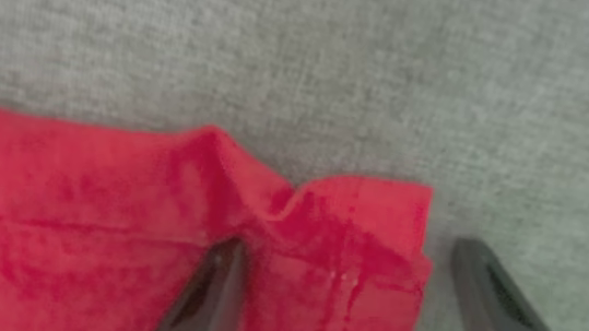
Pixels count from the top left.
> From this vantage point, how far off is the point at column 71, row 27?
About 0.097 m.
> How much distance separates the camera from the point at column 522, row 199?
About 0.098 m.
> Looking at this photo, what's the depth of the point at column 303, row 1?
About 0.096 m.
